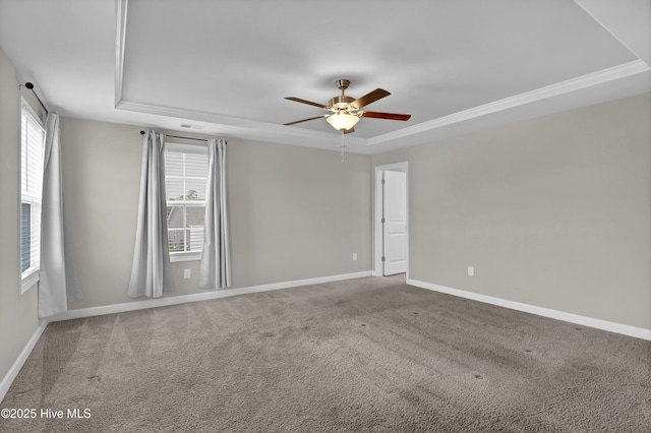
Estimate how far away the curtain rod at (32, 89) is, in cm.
317.6
